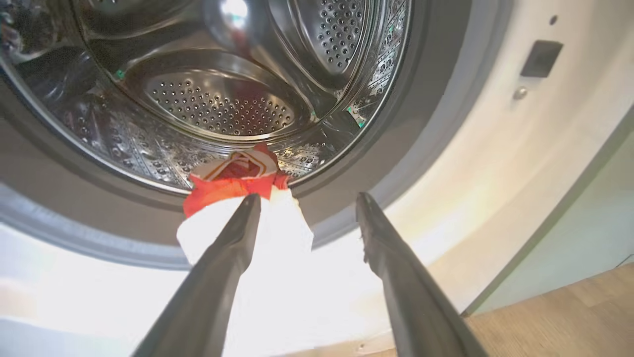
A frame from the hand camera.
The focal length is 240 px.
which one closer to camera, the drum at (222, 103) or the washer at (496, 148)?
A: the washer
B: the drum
A

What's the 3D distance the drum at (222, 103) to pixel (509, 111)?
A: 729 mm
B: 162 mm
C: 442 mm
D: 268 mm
C

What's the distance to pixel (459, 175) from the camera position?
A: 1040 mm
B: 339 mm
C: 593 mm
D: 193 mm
D

